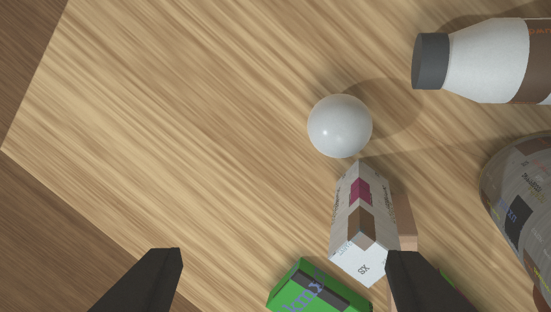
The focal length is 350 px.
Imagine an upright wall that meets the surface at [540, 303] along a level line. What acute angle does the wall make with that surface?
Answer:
Roughly 4 degrees.
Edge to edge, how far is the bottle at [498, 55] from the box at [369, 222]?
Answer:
Roughly 5.9 cm.
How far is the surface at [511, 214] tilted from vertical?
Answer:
Roughly 0 degrees.
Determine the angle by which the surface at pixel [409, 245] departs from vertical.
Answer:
Roughly 90 degrees.
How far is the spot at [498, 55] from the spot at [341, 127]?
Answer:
Roughly 8.1 cm.
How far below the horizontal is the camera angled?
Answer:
Roughly 65 degrees.
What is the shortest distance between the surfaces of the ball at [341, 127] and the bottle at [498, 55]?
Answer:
Roughly 2.7 cm.
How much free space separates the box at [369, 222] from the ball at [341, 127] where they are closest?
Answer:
Roughly 1.2 cm.
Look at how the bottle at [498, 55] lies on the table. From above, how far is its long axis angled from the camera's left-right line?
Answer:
Roughly 2 degrees.
